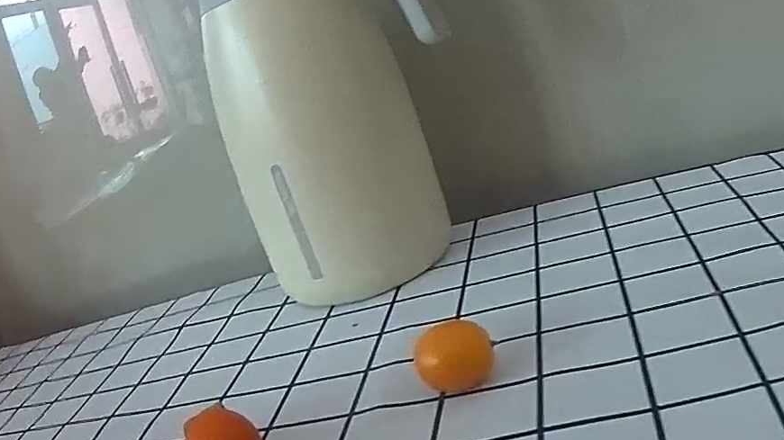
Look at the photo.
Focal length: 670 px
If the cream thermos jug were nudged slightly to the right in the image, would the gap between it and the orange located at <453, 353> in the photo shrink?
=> yes
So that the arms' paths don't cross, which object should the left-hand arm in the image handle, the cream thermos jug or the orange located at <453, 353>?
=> the cream thermos jug
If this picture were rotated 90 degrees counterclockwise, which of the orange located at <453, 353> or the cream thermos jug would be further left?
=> the cream thermos jug
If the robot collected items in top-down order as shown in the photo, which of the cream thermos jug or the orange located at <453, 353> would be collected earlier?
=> the cream thermos jug
